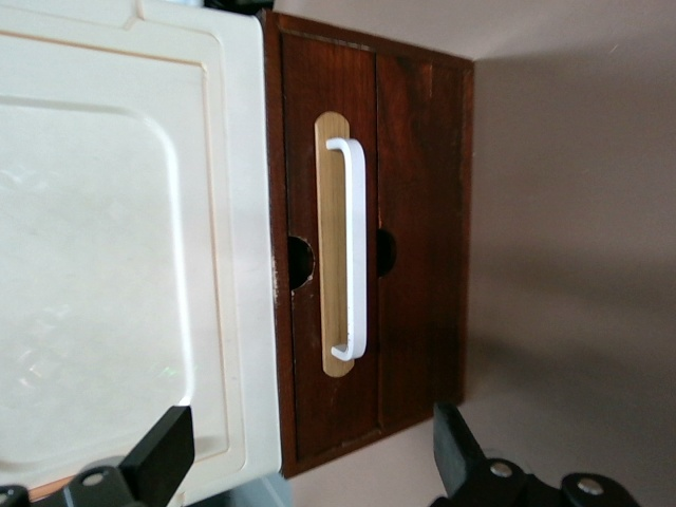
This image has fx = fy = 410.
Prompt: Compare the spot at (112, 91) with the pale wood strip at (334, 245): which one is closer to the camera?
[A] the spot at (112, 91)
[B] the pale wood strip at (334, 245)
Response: [A] the spot at (112, 91)

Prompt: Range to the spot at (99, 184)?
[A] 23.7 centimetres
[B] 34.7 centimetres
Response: [A] 23.7 centimetres

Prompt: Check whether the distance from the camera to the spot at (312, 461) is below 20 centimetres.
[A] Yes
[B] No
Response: [B] No

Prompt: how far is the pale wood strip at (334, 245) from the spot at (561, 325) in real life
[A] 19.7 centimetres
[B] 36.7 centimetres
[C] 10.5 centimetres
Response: [A] 19.7 centimetres

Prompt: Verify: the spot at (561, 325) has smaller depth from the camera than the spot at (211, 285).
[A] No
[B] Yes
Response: [A] No

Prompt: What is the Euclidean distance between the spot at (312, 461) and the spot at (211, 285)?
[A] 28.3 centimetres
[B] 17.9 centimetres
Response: [B] 17.9 centimetres

